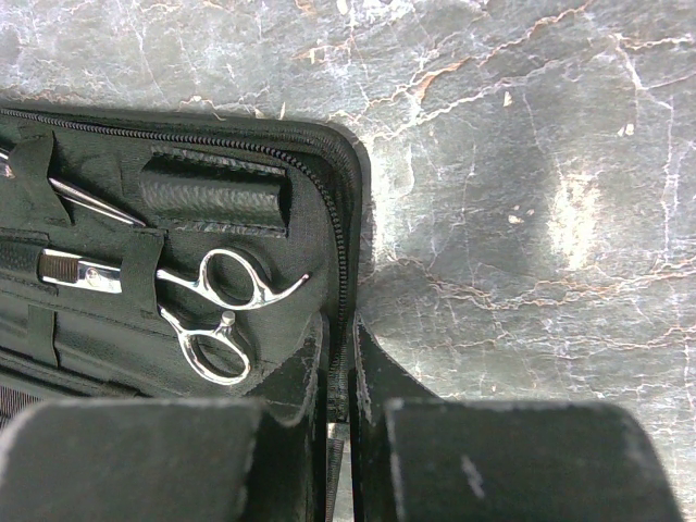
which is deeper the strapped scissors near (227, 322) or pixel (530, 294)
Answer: The strapped scissors near (227, 322)
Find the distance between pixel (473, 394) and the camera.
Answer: Roughly 0.146 m
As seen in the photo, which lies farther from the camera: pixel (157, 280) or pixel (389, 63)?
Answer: Pixel (157, 280)
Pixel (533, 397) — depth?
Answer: Roughly 0.139 m
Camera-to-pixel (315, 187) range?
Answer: Roughly 0.136 m
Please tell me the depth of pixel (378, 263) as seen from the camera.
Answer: Roughly 0.142 m
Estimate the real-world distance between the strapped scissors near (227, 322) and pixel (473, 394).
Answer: Roughly 0.092 m
